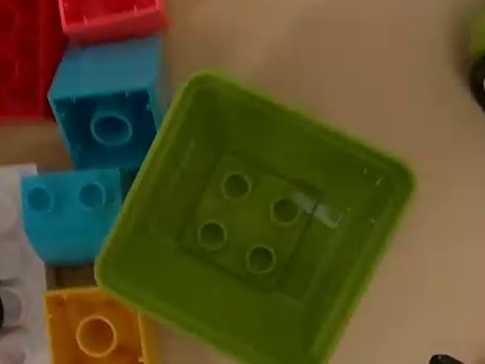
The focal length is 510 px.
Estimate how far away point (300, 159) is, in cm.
14.6
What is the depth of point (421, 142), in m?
0.17
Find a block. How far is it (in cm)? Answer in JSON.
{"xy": [256, 221], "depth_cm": 15.9}
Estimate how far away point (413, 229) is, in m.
0.17
